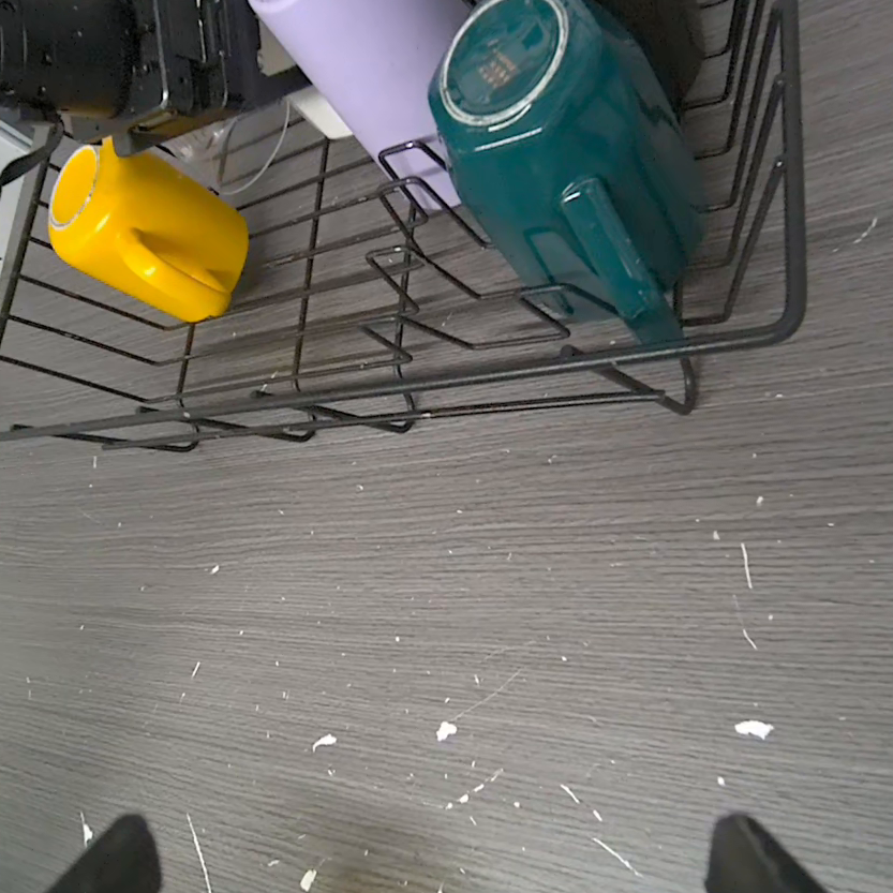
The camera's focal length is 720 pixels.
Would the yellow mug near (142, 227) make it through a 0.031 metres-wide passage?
no
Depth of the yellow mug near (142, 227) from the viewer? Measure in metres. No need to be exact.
0.41 metres
